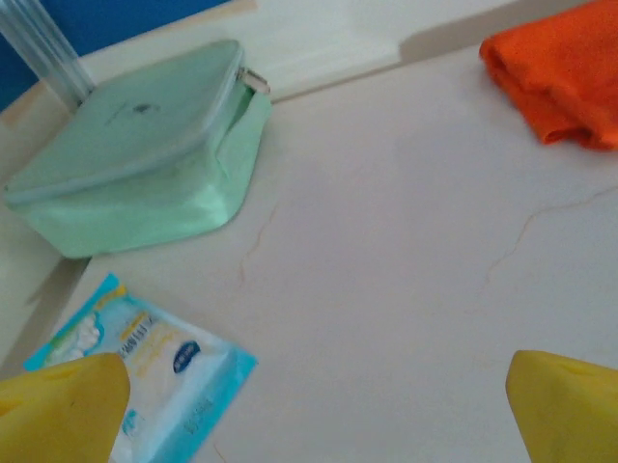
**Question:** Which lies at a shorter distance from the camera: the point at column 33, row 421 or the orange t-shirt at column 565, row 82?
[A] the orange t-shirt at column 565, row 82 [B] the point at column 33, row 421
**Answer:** B

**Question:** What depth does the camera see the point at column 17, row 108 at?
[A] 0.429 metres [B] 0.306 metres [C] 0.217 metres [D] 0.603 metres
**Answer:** A

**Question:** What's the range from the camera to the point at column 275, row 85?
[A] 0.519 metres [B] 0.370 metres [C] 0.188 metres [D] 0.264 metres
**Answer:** A

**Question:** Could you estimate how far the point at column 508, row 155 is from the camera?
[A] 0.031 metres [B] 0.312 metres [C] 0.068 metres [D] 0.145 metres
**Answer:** B

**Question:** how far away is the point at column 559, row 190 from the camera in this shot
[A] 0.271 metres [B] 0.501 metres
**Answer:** A

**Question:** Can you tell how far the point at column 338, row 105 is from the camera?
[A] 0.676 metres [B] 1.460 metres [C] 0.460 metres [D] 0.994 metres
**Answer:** C

